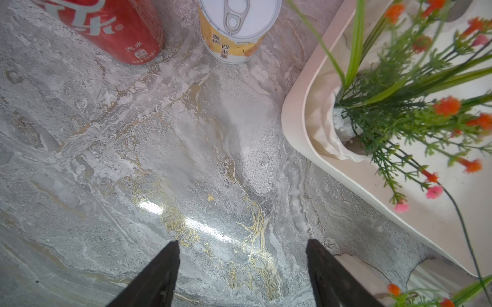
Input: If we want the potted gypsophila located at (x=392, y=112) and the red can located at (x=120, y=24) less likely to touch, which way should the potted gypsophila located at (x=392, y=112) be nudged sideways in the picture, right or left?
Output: right
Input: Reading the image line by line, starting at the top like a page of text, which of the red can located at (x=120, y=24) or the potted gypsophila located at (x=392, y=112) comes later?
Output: the potted gypsophila
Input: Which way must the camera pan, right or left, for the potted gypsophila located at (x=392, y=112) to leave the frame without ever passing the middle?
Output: left
